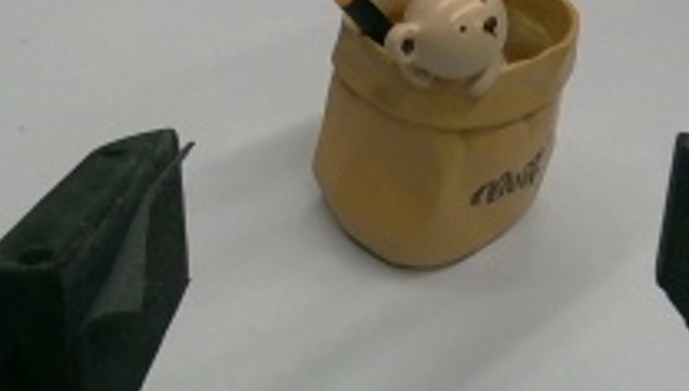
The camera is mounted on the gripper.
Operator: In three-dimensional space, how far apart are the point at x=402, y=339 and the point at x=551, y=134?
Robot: approx. 8.4 centimeters
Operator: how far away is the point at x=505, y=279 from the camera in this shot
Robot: approx. 24.8 centimeters
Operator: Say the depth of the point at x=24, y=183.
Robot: approx. 27.1 centimeters
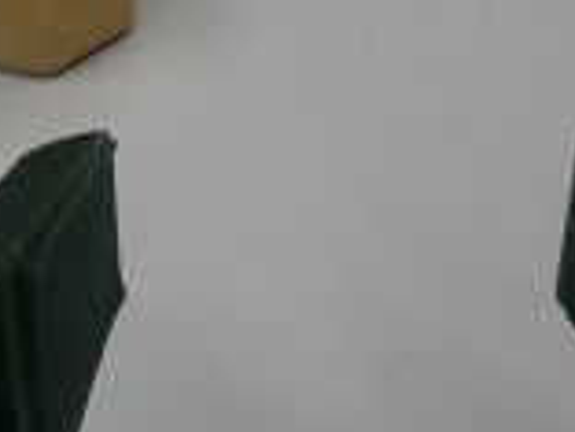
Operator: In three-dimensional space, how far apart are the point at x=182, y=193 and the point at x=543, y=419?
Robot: approx. 12.4 centimeters
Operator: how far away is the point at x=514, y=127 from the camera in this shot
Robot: approx. 26.6 centimeters
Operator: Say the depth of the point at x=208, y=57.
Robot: approx. 31.0 centimeters
